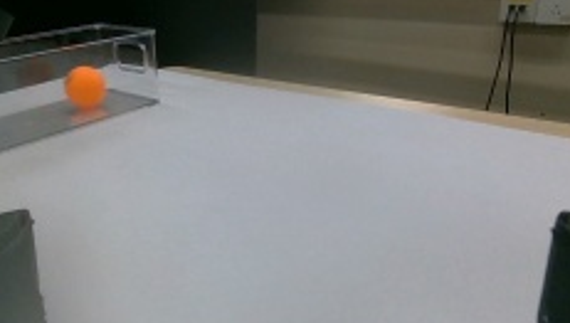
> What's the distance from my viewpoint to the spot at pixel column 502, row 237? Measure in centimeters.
28.5 cm.
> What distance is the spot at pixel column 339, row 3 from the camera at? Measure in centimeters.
174.0 cm.
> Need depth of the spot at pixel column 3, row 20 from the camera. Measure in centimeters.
40.8 cm.
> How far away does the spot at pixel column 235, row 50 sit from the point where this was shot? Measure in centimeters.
127.2 cm.
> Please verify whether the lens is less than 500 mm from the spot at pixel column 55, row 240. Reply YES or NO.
YES.
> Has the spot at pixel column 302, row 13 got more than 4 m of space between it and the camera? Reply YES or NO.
NO.
